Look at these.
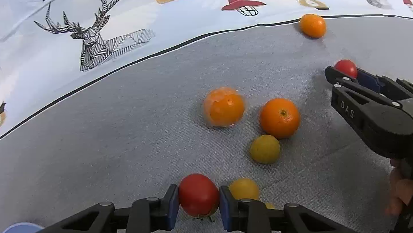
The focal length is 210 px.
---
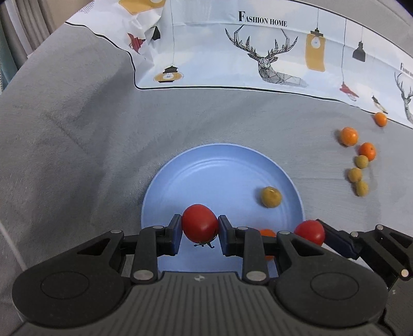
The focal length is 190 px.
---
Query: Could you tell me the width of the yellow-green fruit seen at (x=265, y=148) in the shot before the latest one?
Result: roughly 2.7 centimetres
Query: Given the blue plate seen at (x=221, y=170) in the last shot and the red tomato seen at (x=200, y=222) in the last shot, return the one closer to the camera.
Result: The red tomato, it seems.
